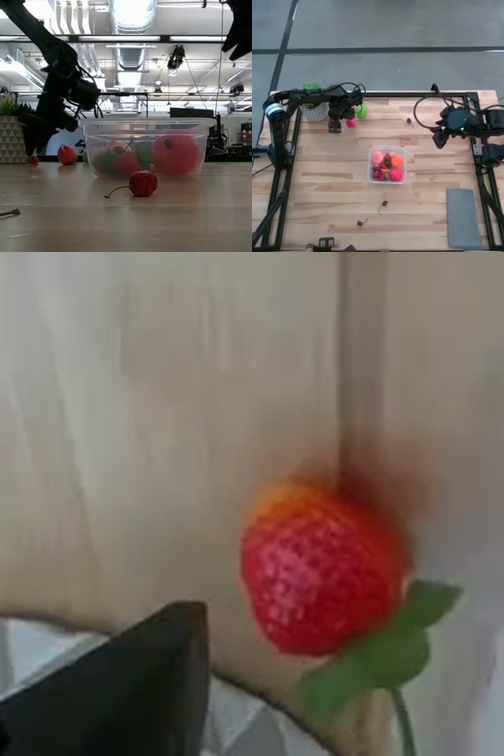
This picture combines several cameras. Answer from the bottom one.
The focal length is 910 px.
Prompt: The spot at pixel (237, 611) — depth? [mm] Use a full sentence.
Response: Along the camera's viewing axis, the spot at pixel (237, 611) is 148 mm out.

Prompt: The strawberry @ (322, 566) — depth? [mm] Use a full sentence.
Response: Along the camera's viewing axis, the strawberry @ (322, 566) is 116 mm out.

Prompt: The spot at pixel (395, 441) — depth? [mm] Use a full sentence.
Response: Along the camera's viewing axis, the spot at pixel (395, 441) is 121 mm out.

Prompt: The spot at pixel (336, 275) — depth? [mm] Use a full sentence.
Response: Along the camera's viewing axis, the spot at pixel (336, 275) is 108 mm out.

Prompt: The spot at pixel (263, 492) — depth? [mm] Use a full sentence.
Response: Along the camera's viewing axis, the spot at pixel (263, 492) is 131 mm out.

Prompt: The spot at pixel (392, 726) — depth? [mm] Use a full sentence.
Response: Along the camera's viewing axis, the spot at pixel (392, 726) is 160 mm out.

